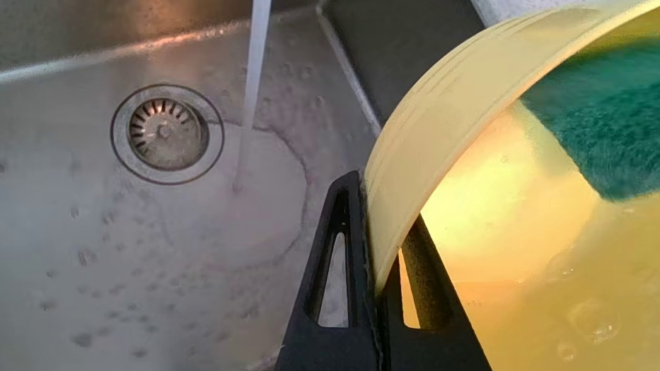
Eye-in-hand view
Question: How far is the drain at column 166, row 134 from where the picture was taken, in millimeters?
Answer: Around 517mm.

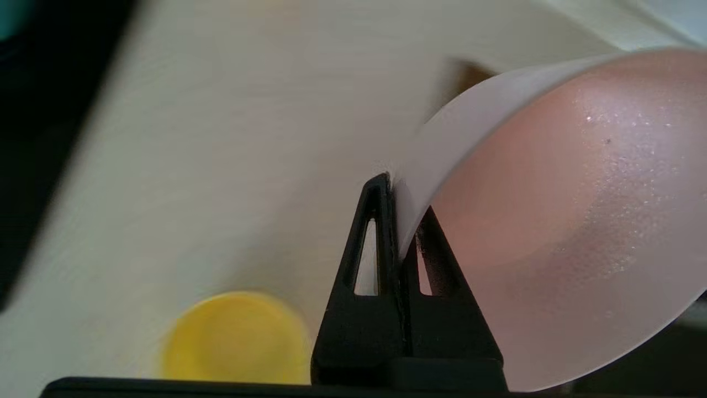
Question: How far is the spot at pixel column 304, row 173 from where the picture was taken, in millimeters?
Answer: Around 354mm.

